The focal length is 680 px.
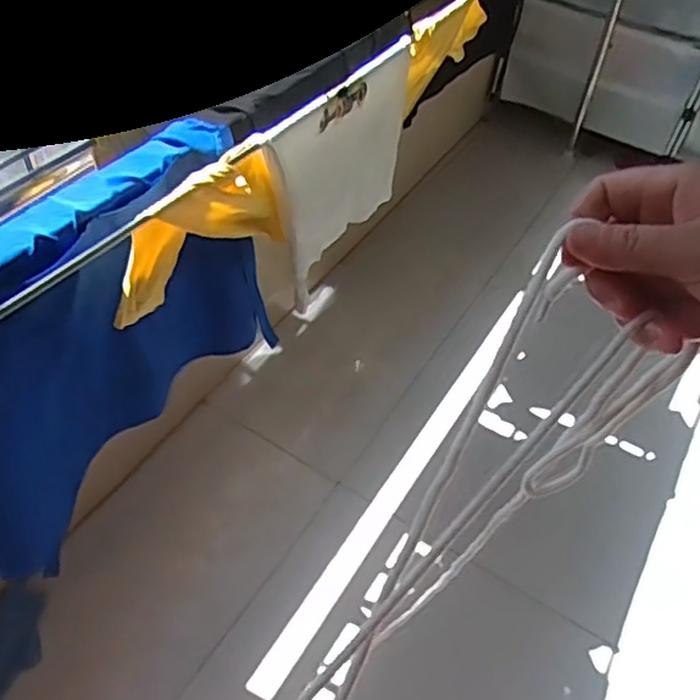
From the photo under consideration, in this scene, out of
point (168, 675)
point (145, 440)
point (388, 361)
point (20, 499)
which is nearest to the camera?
point (20, 499)

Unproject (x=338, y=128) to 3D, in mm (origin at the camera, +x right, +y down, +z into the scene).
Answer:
(-17, -316, 977)

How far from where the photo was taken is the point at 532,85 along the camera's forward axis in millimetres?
2231

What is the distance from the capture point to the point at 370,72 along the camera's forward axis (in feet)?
3.228

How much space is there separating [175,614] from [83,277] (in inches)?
31.79

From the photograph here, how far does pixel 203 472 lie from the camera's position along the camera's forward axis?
152.0 cm

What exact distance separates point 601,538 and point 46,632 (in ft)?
3.563

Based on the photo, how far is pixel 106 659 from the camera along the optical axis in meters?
1.238

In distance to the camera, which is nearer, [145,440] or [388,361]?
[145,440]

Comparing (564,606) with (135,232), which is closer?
(135,232)

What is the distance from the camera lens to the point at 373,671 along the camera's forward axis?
1263mm

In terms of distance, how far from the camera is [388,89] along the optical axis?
1043 mm

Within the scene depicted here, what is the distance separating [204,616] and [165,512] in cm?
22.7

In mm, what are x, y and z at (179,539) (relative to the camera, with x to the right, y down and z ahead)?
(-349, 389, 1403)

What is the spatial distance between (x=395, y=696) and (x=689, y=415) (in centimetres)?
97.5

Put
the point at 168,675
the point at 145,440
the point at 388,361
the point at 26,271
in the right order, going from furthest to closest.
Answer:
1. the point at 388,361
2. the point at 145,440
3. the point at 168,675
4. the point at 26,271

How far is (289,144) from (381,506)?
83.6 cm

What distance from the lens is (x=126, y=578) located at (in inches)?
51.79

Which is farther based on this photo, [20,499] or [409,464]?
[409,464]

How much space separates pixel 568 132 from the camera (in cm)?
222.9

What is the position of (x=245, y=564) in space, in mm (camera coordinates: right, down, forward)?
(-214, 440, 1406)

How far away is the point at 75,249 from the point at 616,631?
118.9 centimetres

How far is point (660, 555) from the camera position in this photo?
4.643 feet
